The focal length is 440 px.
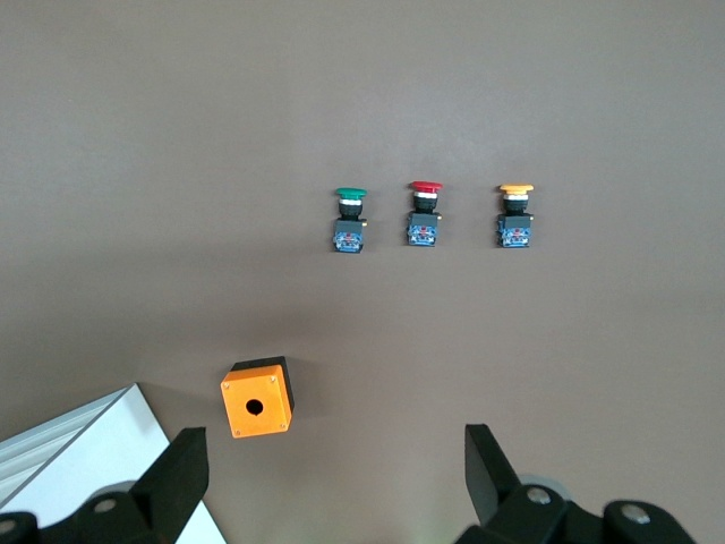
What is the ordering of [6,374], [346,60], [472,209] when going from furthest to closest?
[6,374] → [472,209] → [346,60]

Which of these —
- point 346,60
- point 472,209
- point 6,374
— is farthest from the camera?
point 6,374

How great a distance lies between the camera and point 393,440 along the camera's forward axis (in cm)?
62.2

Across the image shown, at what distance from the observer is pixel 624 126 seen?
1.755ft

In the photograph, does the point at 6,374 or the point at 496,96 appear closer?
the point at 496,96

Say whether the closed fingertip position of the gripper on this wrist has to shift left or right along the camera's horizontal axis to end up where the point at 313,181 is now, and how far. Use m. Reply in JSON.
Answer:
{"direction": "left", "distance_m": 0.054}

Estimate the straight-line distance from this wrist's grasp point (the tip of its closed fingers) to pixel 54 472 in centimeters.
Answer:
40.5

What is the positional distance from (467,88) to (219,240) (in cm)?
36.1

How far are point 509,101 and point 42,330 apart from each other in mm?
677

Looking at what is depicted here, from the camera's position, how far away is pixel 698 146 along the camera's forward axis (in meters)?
0.54

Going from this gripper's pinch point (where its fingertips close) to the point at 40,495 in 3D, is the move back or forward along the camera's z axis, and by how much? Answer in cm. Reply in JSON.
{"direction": "forward", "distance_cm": 23.0}

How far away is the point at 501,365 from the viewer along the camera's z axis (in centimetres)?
59.9

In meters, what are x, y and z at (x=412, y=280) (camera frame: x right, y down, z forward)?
(0.062, 0.009, 0.576)

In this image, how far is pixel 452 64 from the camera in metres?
0.52

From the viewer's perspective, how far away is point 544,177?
548 mm

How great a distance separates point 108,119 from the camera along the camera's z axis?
1.746 feet

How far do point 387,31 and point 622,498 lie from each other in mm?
724

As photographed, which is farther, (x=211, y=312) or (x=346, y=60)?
(x=211, y=312)

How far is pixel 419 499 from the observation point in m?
0.64

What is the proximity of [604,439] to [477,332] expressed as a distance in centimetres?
25.0

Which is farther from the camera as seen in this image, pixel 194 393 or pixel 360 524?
pixel 360 524

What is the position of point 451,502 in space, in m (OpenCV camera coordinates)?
(0.127, 0.338, 0.644)

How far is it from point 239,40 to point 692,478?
2.823 feet

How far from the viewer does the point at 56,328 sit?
1.924 feet

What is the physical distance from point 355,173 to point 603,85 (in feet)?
1.04

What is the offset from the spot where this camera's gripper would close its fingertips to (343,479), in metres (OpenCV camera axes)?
(-0.020, 0.240, 0.471)

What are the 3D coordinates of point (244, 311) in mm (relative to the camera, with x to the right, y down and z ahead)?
(-161, 50, 583)
